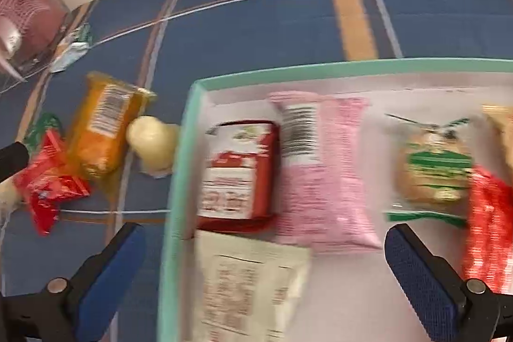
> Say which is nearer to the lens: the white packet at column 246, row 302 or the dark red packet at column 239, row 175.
the white packet
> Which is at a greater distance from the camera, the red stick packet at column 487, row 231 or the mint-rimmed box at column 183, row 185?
the mint-rimmed box
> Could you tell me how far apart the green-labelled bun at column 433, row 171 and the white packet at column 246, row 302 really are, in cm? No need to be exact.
about 13cm
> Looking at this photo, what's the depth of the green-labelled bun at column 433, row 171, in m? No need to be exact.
about 0.15m
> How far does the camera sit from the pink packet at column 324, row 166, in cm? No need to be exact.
about 15cm
